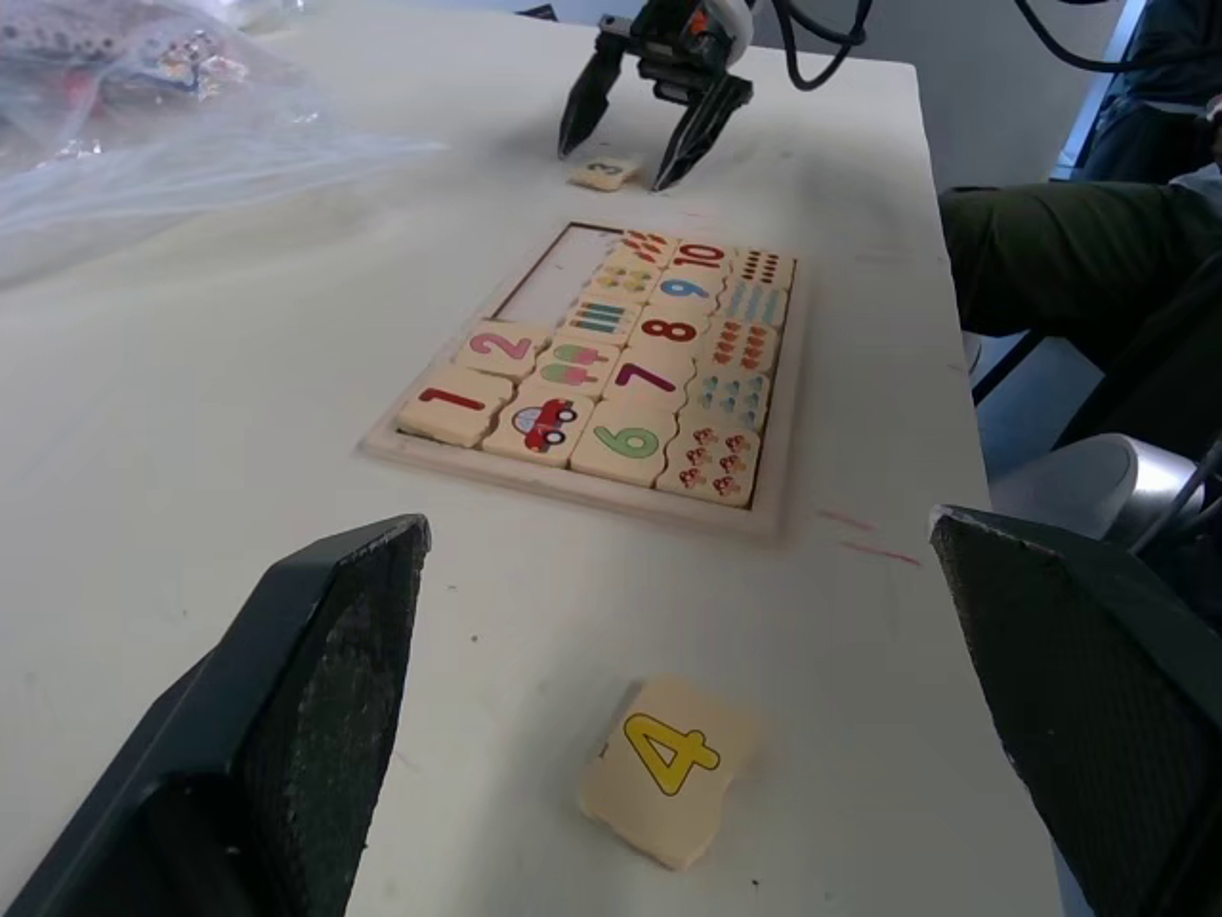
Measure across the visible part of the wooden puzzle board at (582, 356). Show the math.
Actual size ≈ 13.0 cm
Edges: (458, 332), (795, 398)
Size in pixels = sqrt((795 - 458)^2 + (398 - 332)^2) = 343 px
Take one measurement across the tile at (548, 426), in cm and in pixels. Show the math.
Actual size ≈ 2.7 cm
Edges: (499, 416), (580, 434)
Size in pixels = sqrt((580 - 499)^2 + (434 - 416)^2) = 83 px
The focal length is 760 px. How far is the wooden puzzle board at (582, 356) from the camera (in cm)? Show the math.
Depth = focal length * actual size / size in pixels = 760 * 13.0 / 343 = 28.8 cm
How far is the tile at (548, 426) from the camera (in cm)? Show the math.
Depth = focal length * actual size / size in pixels = 760 * 2.7 / 83 = 24.7 cm
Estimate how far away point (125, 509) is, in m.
0.208
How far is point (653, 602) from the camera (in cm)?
19.6
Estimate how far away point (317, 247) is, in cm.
34.3
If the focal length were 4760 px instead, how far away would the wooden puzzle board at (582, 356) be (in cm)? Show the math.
Depth = focal length * actual size / size in pixels = 4760 * 13.0 / 343 = 180.4 cm
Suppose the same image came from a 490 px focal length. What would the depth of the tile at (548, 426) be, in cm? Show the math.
Depth = focal length * actual size / size in pixels = 490 * 2.7 / 83 = 15.9 cm
